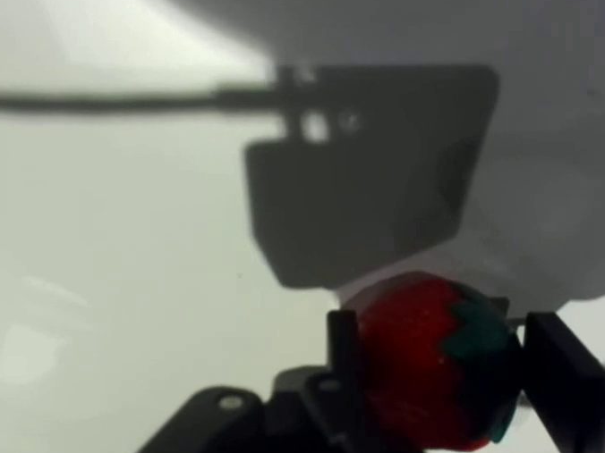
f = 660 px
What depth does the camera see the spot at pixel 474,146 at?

6.4 inches

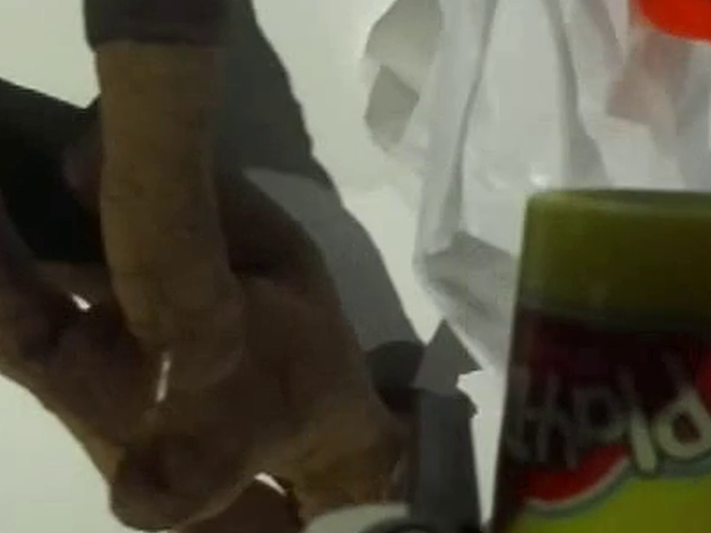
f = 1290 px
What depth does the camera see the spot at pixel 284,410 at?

13.1 inches

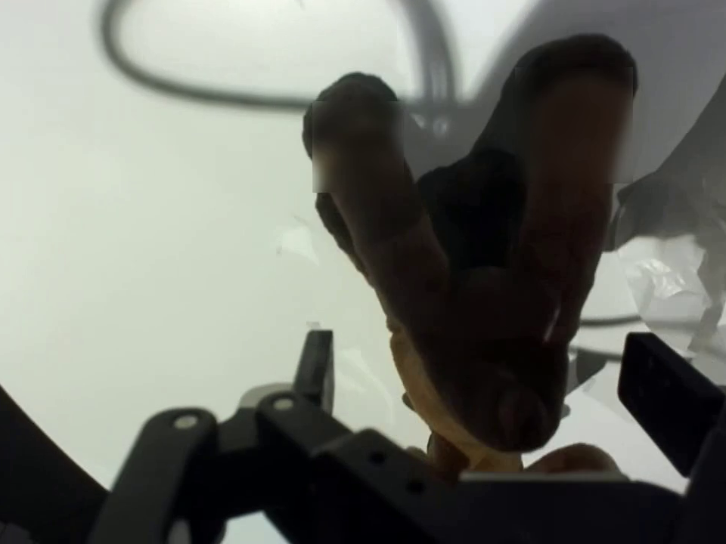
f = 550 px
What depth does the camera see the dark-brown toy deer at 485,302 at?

6.2 inches

